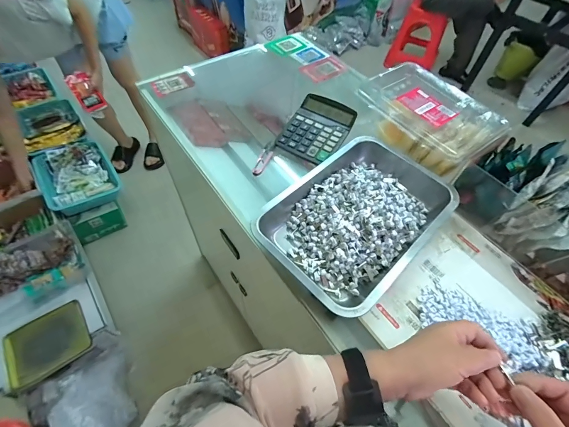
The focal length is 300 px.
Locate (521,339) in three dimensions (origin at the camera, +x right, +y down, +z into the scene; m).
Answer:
(0.317, 0.169, 0.395)

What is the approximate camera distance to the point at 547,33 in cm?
198.1

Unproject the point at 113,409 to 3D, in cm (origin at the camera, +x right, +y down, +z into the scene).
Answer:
(-61.2, 70.0, 105.6)

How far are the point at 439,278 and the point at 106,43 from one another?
1440 mm

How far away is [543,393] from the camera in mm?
284

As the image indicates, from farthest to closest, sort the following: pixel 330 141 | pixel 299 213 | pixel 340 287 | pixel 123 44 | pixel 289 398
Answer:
pixel 123 44
pixel 330 141
pixel 299 213
pixel 340 287
pixel 289 398

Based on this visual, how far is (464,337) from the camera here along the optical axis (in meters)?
0.322

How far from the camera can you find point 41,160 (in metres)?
1.351

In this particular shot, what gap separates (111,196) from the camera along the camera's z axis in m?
1.333

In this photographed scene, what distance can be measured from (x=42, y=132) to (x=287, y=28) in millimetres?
1745

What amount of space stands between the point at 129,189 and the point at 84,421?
1034 mm

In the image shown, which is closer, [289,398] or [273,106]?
[289,398]

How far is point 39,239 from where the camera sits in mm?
1147

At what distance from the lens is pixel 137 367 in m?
1.218

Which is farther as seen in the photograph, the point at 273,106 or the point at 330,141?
the point at 273,106

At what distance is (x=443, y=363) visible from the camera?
0.966 ft

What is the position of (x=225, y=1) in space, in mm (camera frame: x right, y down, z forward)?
(-405, -1470, 2049)

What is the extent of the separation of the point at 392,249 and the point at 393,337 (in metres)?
0.122

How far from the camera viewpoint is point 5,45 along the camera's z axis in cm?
95.3

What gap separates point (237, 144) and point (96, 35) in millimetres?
896

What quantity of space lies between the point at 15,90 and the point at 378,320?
6.881ft

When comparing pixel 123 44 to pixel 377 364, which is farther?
pixel 123 44

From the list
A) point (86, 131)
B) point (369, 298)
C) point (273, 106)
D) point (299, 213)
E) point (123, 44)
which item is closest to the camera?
point (369, 298)
